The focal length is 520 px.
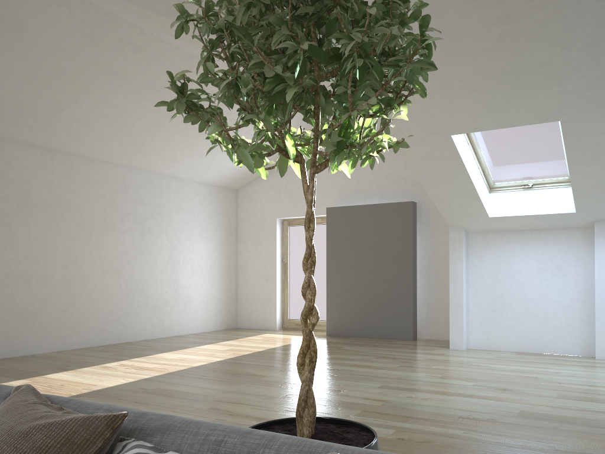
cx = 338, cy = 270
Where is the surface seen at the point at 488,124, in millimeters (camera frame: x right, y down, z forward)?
(1478, -1438, 5163)

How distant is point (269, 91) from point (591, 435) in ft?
10.2

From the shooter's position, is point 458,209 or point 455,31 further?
point 458,209

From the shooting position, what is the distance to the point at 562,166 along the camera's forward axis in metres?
6.25

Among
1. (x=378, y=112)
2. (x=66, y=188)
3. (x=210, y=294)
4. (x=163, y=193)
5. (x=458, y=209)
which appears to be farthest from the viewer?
(x=210, y=294)

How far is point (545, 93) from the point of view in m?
4.63

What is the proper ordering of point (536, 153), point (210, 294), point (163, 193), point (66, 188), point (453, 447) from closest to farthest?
point (453, 447), point (536, 153), point (66, 188), point (163, 193), point (210, 294)

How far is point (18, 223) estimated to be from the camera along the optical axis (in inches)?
266

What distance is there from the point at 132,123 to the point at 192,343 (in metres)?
3.32

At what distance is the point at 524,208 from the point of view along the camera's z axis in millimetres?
6727

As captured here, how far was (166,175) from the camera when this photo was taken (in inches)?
353

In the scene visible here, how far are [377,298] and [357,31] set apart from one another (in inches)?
299

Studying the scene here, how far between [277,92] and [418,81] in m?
0.42

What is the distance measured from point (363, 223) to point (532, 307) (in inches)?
123

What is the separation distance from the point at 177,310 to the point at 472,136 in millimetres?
5831

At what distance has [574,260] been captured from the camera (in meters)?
6.80

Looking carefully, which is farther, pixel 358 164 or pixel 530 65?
pixel 358 164

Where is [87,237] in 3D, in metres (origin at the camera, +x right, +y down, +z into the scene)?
(-3.66, -0.48, 7.64)

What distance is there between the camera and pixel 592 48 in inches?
161

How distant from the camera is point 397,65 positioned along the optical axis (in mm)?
1314

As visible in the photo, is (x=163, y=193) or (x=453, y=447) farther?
(x=163, y=193)

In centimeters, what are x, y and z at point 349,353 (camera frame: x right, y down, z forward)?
(14, 111, 702)

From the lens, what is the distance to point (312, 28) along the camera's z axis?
4.41 feet
